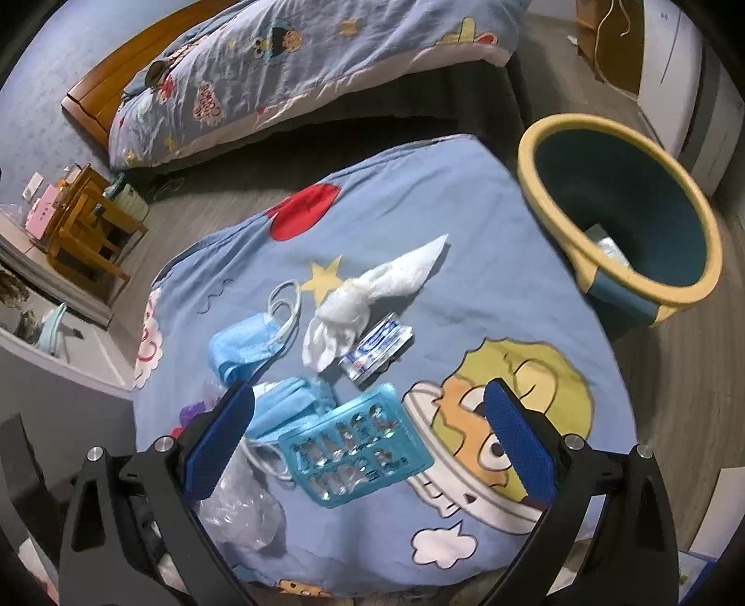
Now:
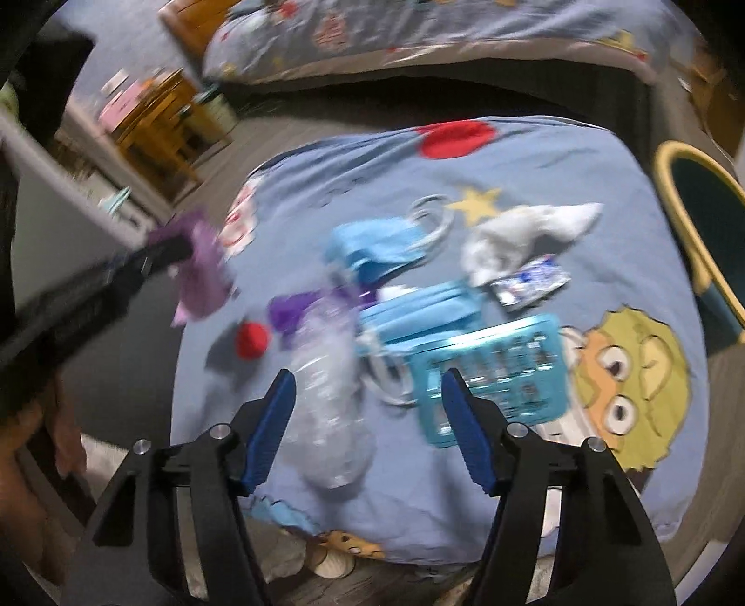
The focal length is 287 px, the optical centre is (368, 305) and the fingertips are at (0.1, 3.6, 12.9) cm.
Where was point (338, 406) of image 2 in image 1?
[237, 492]
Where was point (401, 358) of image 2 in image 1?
[273, 446]
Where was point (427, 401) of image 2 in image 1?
[301, 476]
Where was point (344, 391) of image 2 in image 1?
[240, 479]
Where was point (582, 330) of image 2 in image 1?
[438, 381]
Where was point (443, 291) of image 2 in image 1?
[291, 384]
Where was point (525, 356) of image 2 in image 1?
[368, 428]
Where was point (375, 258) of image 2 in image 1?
[242, 362]
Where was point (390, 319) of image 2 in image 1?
[256, 418]
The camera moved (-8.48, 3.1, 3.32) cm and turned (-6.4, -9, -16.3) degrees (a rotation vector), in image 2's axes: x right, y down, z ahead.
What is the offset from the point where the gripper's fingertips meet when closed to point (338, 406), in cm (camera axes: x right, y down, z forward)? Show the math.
In image 1: (237, 492)
Lens distortion: too large to triangulate
Depth ~ 14.5 cm
Right of the camera ~ -1.6 cm
Down from the camera ~ 5.4 cm
Offset = (right, down, depth) - fingertips = (-1.6, 5.4, 14.5) - (0.1, 3.6, 12.9) = (-1.7, 1.8, 1.6) cm
Between the fingers? no
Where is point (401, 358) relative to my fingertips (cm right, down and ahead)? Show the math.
In image 1: (273, 446)
Lens distortion: too large to triangulate
Depth ~ 17.6 cm
Right of the camera = (x - centre x) * depth / focal length = (401 - 368) * 17.6 / 287 = 2.0 cm
Down from the camera = (y - centre y) * depth / focal length = (358 - 305) * 17.6 / 287 = 3.3 cm
Offset = (right, down, depth) - fingertips = (2.0, 3.3, 17.6) - (0.1, 3.6, 12.9) = (1.9, -0.3, 4.7) cm
Between the fingers? no
